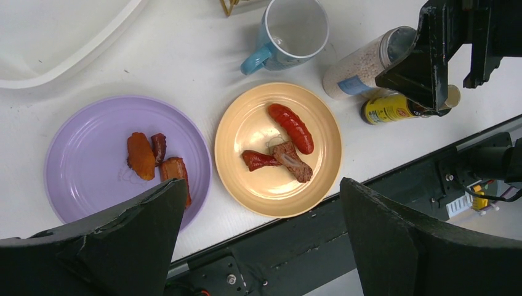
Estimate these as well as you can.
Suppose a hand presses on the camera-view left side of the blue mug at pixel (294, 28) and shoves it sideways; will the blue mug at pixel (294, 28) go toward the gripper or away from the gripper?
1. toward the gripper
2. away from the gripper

2.

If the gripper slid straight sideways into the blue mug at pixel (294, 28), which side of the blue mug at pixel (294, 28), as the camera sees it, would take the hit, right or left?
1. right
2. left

2.

